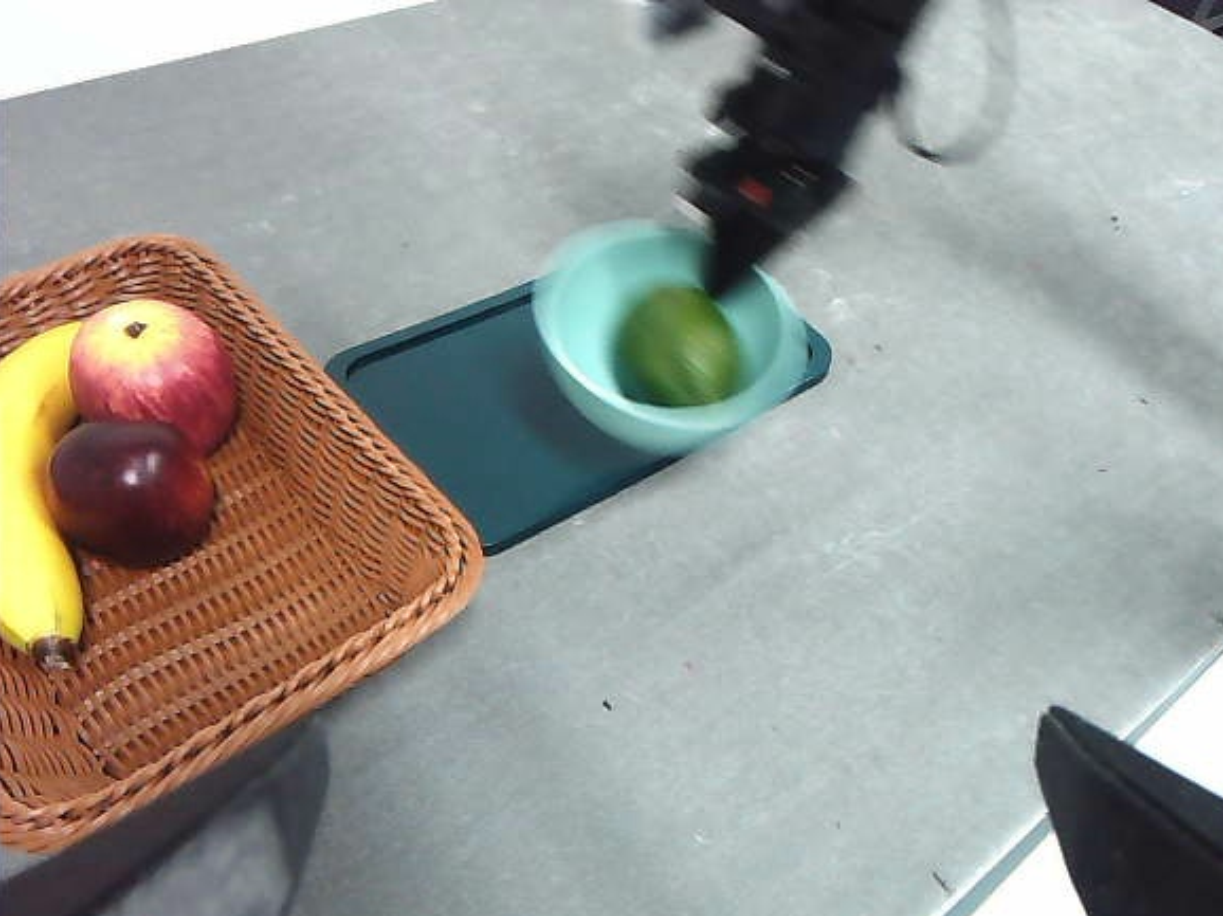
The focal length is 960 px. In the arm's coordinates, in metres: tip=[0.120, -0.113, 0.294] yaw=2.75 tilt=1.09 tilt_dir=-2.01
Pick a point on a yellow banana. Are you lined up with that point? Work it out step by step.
Yellow banana: at (26, 532)
Going straight down, the gripper lands: below the image
Error right in the image ≈ -0.258 m
Error up in the image ≈ 0.201 m
Image right, in the arm's axes = (cos(yaw), sin(yaw)) = (cos(2.75), sin(2.75)) = (-0.924, 0.382)
Image up, in the arm's axes = (-sin(yaw), cos(yaw)) = (-0.382, -0.924)
Move = error right × image right + error up × image up = -0.258 × (-0.924, 0.382) + 0.201 × (-0.382, -0.924) = (0.162, -0.284) m
Target = tip + move = (0.120, -0.113) + (0.162, -0.284) = (0.282, -0.397) m
Distance to move = √(0.162² + (-0.284)²) = 0.327 m
Lined up (within 0.02 m)? 0.327 ≥ 0.02, so no
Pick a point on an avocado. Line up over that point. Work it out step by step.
Avocado: at (682, 350)
Going straight down, the gripper lands: below the image
Error right in the image ≈ 0.014 m
Error up in the image ≈ 0.338 m
Image right, in the arm's axes = (cos(yaw), sin(yaw)) = (cos(2.75), sin(2.75)) = (-0.924, 0.382)
Image up, in the arm's axes = (-sin(yaw), cos(yaw)) = (-0.382, -0.924)
Move = error right × image right + error up × image up = 0.014 × (-0.924, 0.382) + 0.338 × (-0.382, -0.924) = (-0.142, -0.307) m
Target = tip + move = (0.120, -0.113) + (-0.142, -0.307) = (-0.022, -0.420) m
Distance to move = √((-0.142)² + (-0.307)²) = 0.338 m
Lined up before the move (within 0.02 m)? 0.338 ≥ 0.02, so no
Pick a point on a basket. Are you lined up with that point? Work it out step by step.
Basket: at (229, 614)
Going straight down, the gripper lands: below the image
Error right in the image ≈ -0.185 m
Error up in the image ≈ 0.192 m
Image right, in the arm's axes = (cos(yaw), sin(yaw)) = (cos(2.75), sin(2.75)) = (-0.924, 0.382)
Image up, in the arm's axes = (-sin(yaw), cos(yaw)) = (-0.382, -0.924)
Move = error right × image right + error up × image up = -0.185 × (-0.924, 0.382) + 0.192 × (-0.382, -0.924) = (0.098, -0.248) m
Target = tip + move = (0.120, -0.113) + (0.098, -0.248) = (0.218, -0.361) m
Distance to move = √(0.098² + (-0.248)²) = 0.267 m
Lined up (within 0.02 m)? 0.267 ≥ 0.02, so no
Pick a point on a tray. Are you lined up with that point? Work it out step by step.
Tray: at (491, 424)
Going straight down, the gripper lands: below the image
Error right in the image ≈ -0.087 m
Error up in the image ≈ 0.326 m
Image right, in the arm's axes = (cos(yaw), sin(yaw)) = (cos(2.75), sin(2.75)) = (-0.924, 0.382)
Image up, in the arm's axes = (-sin(yaw), cos(yaw)) = (-0.382, -0.924)
Move = error right × image right + error up × image up = -0.087 × (-0.924, 0.382) + 0.326 × (-0.382, -0.924) = (-0.044, -0.334) m
Target = tip + move = (0.120, -0.113) + (-0.044, -0.334) = (0.076, -0.447) m
Distance to move = √((-0.044)² + (-0.334)²) = 0.337 m
Lined up (within 0.02 m)? 0.337 ≥ 0.02, so no
